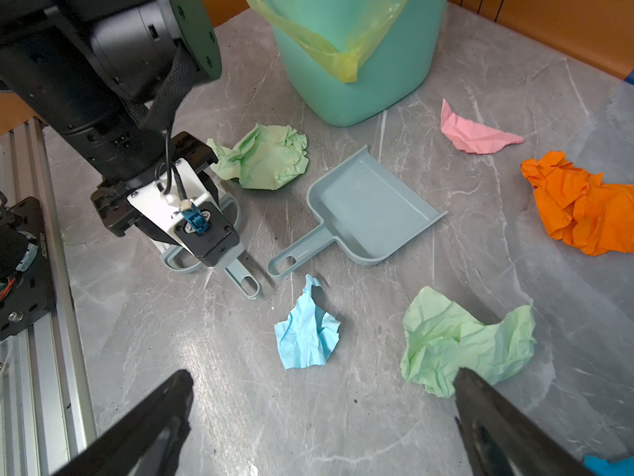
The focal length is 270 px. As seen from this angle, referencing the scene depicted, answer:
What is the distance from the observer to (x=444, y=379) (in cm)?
21.5

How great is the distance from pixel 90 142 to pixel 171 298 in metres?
0.179

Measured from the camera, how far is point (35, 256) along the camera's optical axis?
36.7 centimetres

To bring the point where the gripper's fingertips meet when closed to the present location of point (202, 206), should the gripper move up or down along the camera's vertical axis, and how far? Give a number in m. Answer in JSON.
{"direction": "up", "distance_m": 0.069}

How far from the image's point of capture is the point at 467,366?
21.0cm

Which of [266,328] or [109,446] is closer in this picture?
[109,446]

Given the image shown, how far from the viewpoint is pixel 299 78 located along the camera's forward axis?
357mm

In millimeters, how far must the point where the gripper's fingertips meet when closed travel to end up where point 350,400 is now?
175

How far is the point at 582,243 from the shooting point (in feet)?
0.815

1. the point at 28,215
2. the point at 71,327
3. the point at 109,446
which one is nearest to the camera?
the point at 109,446

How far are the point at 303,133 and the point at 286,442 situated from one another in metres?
0.342

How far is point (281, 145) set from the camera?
14.31 inches

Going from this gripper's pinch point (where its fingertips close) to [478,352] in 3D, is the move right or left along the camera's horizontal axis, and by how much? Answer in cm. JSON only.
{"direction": "right", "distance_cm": 12.4}

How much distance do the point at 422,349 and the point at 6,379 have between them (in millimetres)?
448

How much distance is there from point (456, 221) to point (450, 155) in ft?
0.282

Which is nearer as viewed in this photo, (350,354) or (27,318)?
(350,354)

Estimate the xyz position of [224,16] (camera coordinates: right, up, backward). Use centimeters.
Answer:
(-19.3, 43.5, -55.2)

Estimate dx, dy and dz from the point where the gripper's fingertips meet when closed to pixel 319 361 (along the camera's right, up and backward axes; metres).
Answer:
(0.001, -0.055, -0.147)

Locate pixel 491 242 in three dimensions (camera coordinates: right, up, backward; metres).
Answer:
(0.182, -0.004, -0.275)

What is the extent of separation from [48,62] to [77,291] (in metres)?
0.281

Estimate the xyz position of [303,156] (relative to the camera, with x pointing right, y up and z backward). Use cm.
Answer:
(-1.8, 10.3, -35.6)

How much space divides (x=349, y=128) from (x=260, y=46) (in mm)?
264

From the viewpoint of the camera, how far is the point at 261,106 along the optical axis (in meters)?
0.422

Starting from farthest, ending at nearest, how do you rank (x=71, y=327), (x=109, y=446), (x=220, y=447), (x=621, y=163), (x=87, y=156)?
(x=71, y=327) > (x=621, y=163) > (x=220, y=447) > (x=87, y=156) > (x=109, y=446)

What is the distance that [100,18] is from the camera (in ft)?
0.486

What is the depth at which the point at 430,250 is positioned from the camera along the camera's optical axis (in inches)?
11.15

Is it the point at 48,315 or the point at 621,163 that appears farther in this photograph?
the point at 48,315
